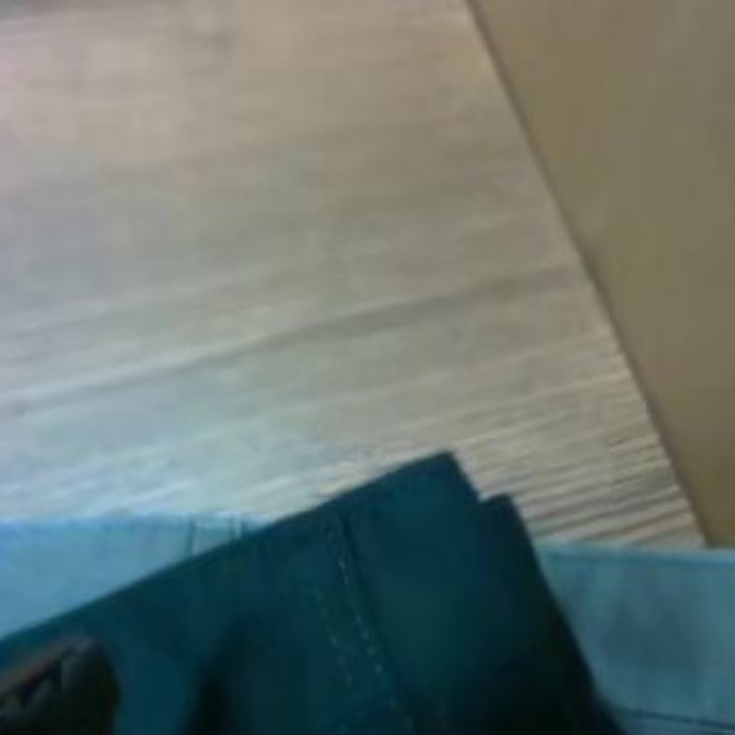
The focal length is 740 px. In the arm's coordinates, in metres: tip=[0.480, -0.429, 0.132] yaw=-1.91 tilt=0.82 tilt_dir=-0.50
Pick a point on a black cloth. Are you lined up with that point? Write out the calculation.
Black cloth: at (354, 676)
Going straight down, the gripper lands at: (409, 687)
Gap right in the picture ≈ -0.010 m
Gap up in the picture ≈ 0.003 m
Picture right, in the arm's axes = (cos(yaw), sin(yaw)) = (cos(-1.91), sin(-1.91)) = (-0.333, -0.943)
Picture up, in the arm's axes = (-sin(yaw), cos(yaw)) = (0.943, -0.333)
Move = gap right × picture right + gap up × picture up = -0.010 × (-0.333, -0.943) + 0.003 × (0.943, -0.333) = (0.006, 0.008) m
Target = tip + move = (0.480, -0.429) + (0.006, 0.008) = (0.486, -0.421) m
Length of the move = √(0.006² + 0.008²) = 0.010 m
Lined up (within 0.02 m)? 0.010 < 0.02, so yes
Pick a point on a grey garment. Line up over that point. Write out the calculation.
Grey garment: at (699, 624)
Going straight down, the gripper lands at: (409, 687)
Gap right in the picture ≈ 0.062 m
Gap up in the picture ≈ 0.013 m
Picture right, in the arm's axes = (cos(yaw), sin(yaw)) = (cos(-1.91), sin(-1.91)) = (-0.333, -0.943)
Picture up, in the arm's axes = (-sin(yaw), cos(yaw)) = (0.943, -0.333)
Move = gap right × picture right + gap up × picture up = 0.062 × (-0.333, -0.943) + 0.013 × (0.943, -0.333) = (-0.008, -0.063) m
Target = tip + move = (0.480, -0.429) + (-0.008, -0.063) = (0.472, -0.492) m
Length of the move = √((-0.008)² + (-0.063)²) = 0.064 m
Lined up before moving (within 0.02 m)? 0.064 ≥ 0.02, so no
